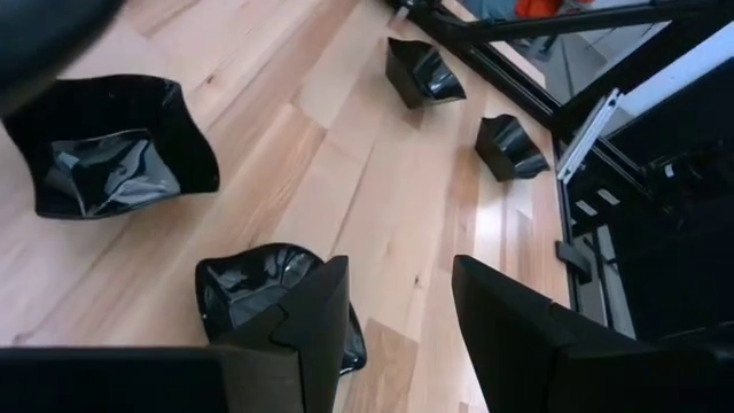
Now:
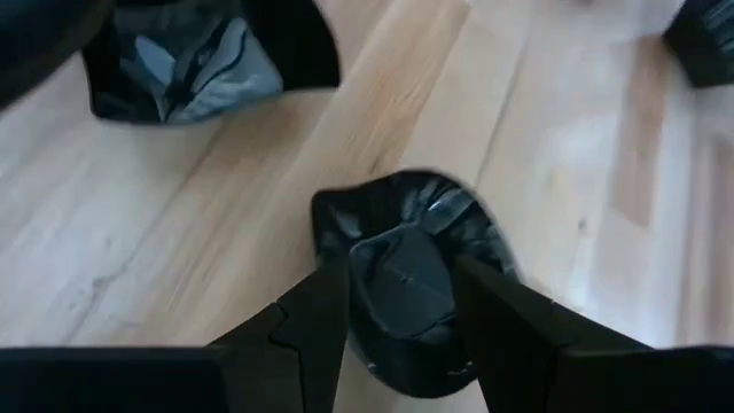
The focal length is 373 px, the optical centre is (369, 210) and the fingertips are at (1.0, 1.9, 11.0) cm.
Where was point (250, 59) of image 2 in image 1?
[155, 171]
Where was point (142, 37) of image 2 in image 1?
[70, 156]
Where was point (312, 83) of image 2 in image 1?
[200, 188]
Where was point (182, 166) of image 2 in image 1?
[98, 247]
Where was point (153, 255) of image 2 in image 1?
[67, 314]
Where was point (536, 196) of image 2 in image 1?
[379, 261]
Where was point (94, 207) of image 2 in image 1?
[22, 280]
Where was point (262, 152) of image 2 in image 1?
[162, 235]
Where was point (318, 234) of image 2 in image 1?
[200, 293]
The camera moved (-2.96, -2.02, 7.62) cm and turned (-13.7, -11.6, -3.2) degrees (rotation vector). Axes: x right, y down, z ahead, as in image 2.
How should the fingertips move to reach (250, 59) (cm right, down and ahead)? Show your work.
Same point in image 1: (155, 171)
Lens distortion: small
Corrected for the turn = (155, 171) rotated by (13.7, 11.6, 3.2) degrees = (242, 75)
Parallax in y = 75 - 59 = 16 px
Pixels from centre = 75 - 210 = -135 px
Depth = (focal length * move down - pixels from centre * move ahead) / parallax = (373 * (-2.02) - (-135) * 7.62) / 16 = (-753.46 - (-1028.7)) / 16 = 275.24 / 16 = 17.2 cm
Right of the camera = (x - centre x) * depth / focal length = (250 - 369) * 17.2 / 373 = -5.5 cm
Down from the camera = (y - centre y) * depth / focal length = (59 - 210) * 17.2 / 373 = -7.0 cm
Offset = (right, down, depth) - fingertips = (-5.5, -7.0, 17.2) - (1.0, 1.9, 11.0) = (-6.5, -8.9, 6.2) cm
Is that point where the fingertips would close? no
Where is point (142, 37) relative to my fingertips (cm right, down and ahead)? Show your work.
Same point in image 1: (70, 156)
Lens distortion: small, but there's too little parallax to triangulate reliably
Depth by eye: about 15.1 cm
Right of the camera = (x - centre x) * depth / focal length = (142 - 369) * 15.1 / 373 = -9.2 cm
Down from the camera = (y - centre y) * depth / focal length = (37 - 210) * 15.1 / 373 = -7.0 cm
Offset = (right, down, depth) - fingertips = (-9.2, -7.0, 15.1) - (1.0, 1.9, 11.0) = (-10.2, -8.9, 4.1) cm
Is that point where the fingertips would close? no
